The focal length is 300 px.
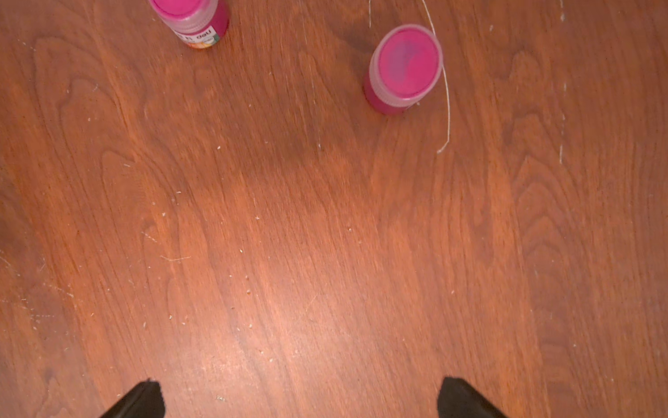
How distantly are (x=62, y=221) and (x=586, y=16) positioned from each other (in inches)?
13.48

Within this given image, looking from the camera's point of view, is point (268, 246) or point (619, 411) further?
point (619, 411)

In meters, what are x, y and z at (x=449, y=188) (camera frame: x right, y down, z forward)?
(0.071, -0.011, 0.196)

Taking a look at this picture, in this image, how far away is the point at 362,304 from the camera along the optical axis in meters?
0.198

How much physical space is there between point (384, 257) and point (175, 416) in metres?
0.183

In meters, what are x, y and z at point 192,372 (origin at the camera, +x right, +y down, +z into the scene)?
(-0.100, 0.107, 0.196)

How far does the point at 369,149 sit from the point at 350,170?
1.6 centimetres

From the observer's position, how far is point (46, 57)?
0.579ft

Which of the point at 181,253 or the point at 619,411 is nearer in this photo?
the point at 181,253

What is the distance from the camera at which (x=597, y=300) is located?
206 mm

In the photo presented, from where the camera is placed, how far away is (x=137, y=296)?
0.190 meters

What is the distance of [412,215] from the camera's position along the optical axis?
196 millimetres

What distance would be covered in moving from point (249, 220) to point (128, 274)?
0.295ft

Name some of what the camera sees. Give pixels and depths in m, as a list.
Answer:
- wooden table [305,266]: 0.194 m

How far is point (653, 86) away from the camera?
198mm

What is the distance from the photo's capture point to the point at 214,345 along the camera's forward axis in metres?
0.196

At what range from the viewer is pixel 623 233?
0.668 ft

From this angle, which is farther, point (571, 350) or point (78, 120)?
point (571, 350)
